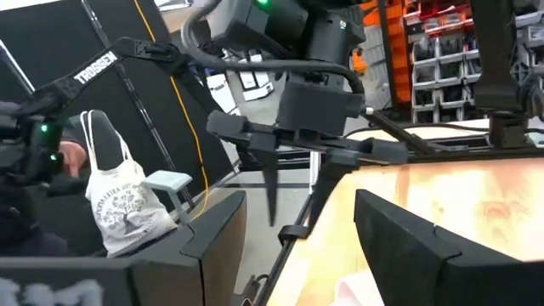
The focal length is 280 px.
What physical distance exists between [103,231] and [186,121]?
1.390 m

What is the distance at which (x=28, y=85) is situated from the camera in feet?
5.383

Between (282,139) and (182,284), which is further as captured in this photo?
(282,139)

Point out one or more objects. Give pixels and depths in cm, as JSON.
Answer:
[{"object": "tote bag", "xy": [119, 200], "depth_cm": 110.1}]

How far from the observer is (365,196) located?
9.7 centimetres

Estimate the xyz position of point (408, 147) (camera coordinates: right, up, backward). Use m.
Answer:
(0.298, 0.015, -0.602)

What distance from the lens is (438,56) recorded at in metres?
1.927

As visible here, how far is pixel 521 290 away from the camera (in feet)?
0.136

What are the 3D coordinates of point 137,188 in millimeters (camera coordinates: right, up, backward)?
(-560, -140, -1127)

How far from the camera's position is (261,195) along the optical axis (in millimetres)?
2178

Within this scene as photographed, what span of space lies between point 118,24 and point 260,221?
173.7 cm

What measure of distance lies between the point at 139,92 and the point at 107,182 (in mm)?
1202

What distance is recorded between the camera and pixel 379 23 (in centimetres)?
235.1

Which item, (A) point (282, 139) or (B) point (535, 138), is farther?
(B) point (535, 138)

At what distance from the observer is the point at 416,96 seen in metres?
2.147

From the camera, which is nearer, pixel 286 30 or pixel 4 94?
pixel 286 30

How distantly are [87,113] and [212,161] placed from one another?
4.825 feet

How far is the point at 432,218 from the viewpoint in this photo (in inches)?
17.83
